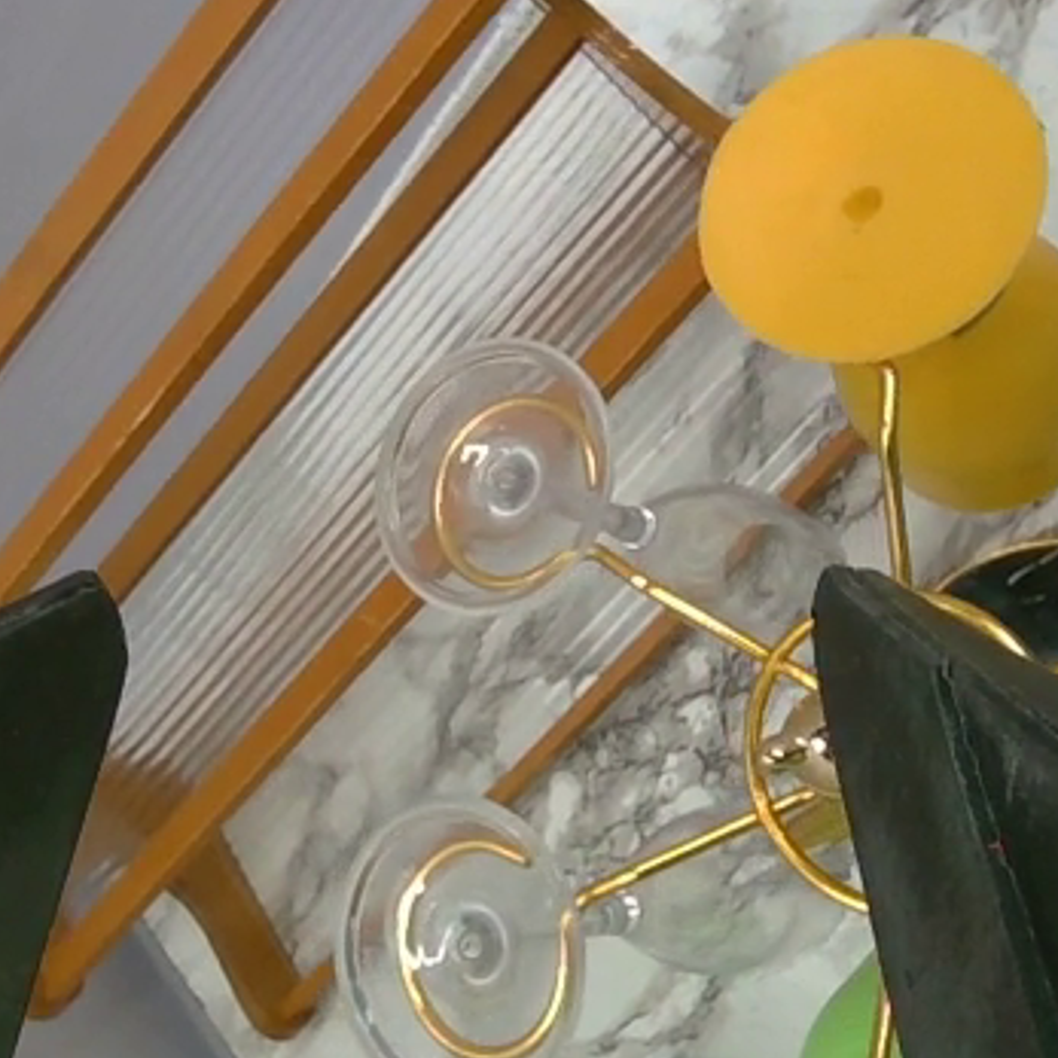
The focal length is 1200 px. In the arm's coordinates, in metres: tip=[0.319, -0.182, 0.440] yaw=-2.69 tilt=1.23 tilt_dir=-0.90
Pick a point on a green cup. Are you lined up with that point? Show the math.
Green cup: at (833, 1056)
Where the gripper would land, going straight down: (1022, 740)
Error right in the image ≈ -0.023 m
Error up in the image ≈ -0.088 m
Image right, in the arm's axes = (cos(yaw), sin(yaw)) = (cos(-2.69), sin(-2.69)) = (-0.900, -0.436)
Image up, in the arm's axes = (-sin(yaw), cos(yaw)) = (0.436, -0.900)
Move = error right × image right + error up × image up = -0.023 × (-0.900, -0.436) + (-0.088) × (0.436, -0.900) = (-0.018, 0.089) m
New position = tip + move = (0.319, -0.182) + (-0.018, 0.089) = (0.301, -0.093) m
Length of the move = √((-0.018)² + 0.089²) = 0.091 m
Lined up (within 0.02 m)? 0.091 ≥ 0.02, so no
